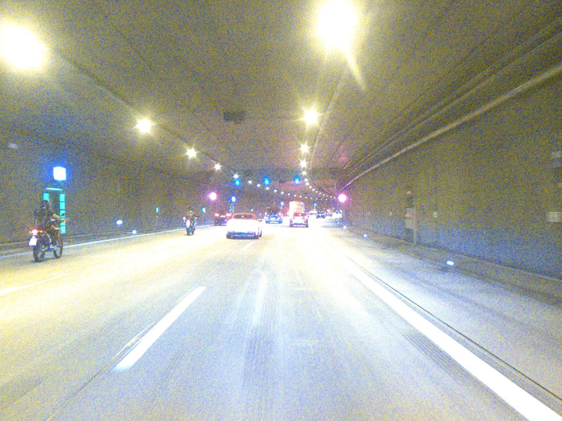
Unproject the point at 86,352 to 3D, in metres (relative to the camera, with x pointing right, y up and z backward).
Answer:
(-2.10, -1.46, -6.42)

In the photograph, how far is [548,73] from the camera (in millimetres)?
11834

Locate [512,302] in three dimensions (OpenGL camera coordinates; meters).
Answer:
(4.10, -1.56, -10.43)

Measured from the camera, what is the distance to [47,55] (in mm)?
13654

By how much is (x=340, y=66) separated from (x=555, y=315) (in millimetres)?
8602

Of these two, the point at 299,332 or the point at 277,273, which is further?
the point at 277,273

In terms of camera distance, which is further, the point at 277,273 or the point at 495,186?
the point at 495,186

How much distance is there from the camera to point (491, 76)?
14.5 meters

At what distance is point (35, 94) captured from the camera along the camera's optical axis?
17921 millimetres

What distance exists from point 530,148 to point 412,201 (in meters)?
12.8

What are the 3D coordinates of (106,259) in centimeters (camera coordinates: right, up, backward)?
(-545, -145, -1855)

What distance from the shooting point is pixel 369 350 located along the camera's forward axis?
6.65m

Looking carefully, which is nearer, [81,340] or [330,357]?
[330,357]

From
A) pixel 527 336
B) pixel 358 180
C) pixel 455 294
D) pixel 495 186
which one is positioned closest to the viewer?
pixel 527 336

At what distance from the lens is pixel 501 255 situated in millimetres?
15515

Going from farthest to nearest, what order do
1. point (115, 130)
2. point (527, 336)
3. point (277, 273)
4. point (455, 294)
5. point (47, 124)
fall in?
point (115, 130)
point (47, 124)
point (277, 273)
point (455, 294)
point (527, 336)

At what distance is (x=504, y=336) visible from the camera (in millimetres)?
7488

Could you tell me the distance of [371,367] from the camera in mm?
5969

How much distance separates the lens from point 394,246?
25.3 metres

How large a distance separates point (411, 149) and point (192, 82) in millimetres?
11672

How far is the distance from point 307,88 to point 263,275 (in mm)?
6512

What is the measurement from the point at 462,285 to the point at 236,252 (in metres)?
10.8

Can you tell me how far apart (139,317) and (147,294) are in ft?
7.82
